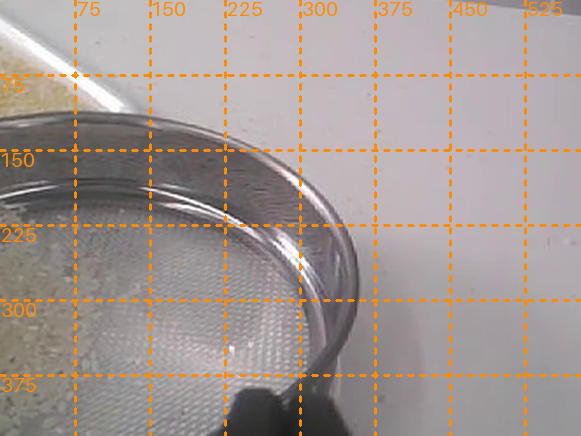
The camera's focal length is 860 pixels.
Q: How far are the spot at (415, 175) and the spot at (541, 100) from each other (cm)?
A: 14.7
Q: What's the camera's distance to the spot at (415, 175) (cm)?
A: 48.6
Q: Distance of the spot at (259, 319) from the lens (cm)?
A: 37.5
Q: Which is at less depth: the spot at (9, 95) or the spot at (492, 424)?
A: spot at (492, 424)
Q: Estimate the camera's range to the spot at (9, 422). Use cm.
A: 31.6
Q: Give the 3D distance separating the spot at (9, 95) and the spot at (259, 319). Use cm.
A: 22.4
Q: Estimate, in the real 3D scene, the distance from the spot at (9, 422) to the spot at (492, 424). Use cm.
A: 18.6
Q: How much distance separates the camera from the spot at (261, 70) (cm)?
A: 56.8
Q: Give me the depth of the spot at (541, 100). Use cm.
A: 58.2
